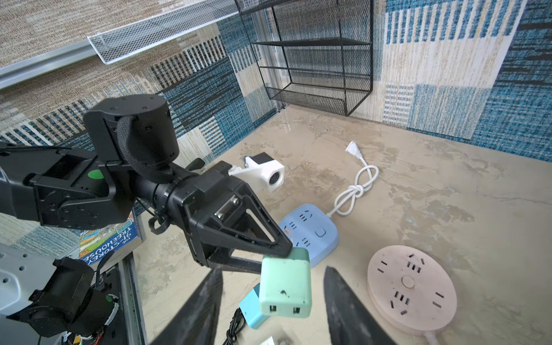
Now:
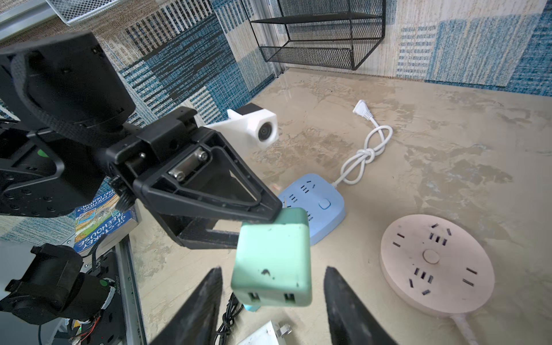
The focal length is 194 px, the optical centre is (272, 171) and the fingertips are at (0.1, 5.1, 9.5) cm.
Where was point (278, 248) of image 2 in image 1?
[290, 276]
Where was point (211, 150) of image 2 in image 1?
[242, 197]
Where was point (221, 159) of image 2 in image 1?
[247, 204]
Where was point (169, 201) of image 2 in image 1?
[215, 236]
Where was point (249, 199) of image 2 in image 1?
[269, 238]
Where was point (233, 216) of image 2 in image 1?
[259, 250]
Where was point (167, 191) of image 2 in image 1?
[214, 229]
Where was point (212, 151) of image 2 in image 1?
[243, 198]
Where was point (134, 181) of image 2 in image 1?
[190, 219]
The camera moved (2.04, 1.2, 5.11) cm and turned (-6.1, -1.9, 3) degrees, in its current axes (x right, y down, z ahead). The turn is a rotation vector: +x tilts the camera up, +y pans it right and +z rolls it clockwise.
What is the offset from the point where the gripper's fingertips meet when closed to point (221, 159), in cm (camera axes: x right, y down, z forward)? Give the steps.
Match in image 1: (247, 204)
Lens distortion: small
With the camera's turn undone = (247, 204) rotated by (6.1, 1.9, -3) degrees = (255, 184)
Disparity in x = 255 - 221 = 34 px
Pixels from centre = 255 - 272 = -17 px
Depth = (focal length × move right - pixels from centre × move ahead) / disparity = (194 × 2.04 - (-17) × 5.11) / 34 = (395.76 - (-86.87)) / 34 = 482.63 / 34 = 14.2 cm
Right of the camera = (x - centre x) × depth / focal length = (221 - 272) × 14.2 / 194 = -3.7 cm
Down from the camera = (y - centre y) × depth / focal length = (159 - 171) × 14.2 / 194 = -0.9 cm
From the fingertips = (right, down, depth) - fingertips = (-3.7, -0.9, 14.2) - (0.1, 5.1, 9.5) = (-3.8, -6.0, 4.7) cm
Between the fingers? no
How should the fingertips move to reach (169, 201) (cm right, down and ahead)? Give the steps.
Match in image 1: (215, 236)
Lens distortion: small
With the camera's turn undone = (215, 236) rotated by (6.1, 1.9, -3) degrees = (226, 216)
Disparity in x = 226 - 169 = 57 px
Pixels from centre = 226 - 272 = -46 px
Depth = (focal length × move right - pixels from centre × move ahead) / disparity = (194 × 2.04 - (-46) × 5.11) / 57 = (395.76 - (-235.06)) / 57 = 630.82 / 57 = 11.1 cm
Right of the camera = (x - centre x) × depth / focal length = (169 - 272) × 11.1 / 194 = -5.9 cm
Down from the camera = (y - centre y) × depth / focal length = (201 - 171) × 11.1 / 194 = 1.7 cm
From the fingertips = (right, down, depth) - fingertips = (-5.9, 1.7, 11.1) - (0.1, 5.1, 9.5) = (-6.0, -3.4, 1.6) cm
Between the fingers? no
